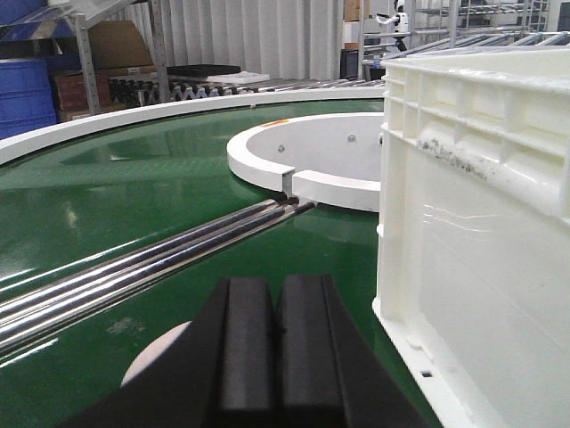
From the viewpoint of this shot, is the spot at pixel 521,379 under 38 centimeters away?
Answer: yes
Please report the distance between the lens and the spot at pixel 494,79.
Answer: Somewhere near 22.2 centimeters.
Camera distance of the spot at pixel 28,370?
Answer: It's 35.8 centimeters away.
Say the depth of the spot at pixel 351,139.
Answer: 112.0 centimeters or so.
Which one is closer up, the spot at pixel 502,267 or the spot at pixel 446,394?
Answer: Going with the spot at pixel 502,267.
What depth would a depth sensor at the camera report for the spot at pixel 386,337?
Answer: 37.7 centimeters.
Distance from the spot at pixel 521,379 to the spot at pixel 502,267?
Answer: 5.7 centimeters or so.
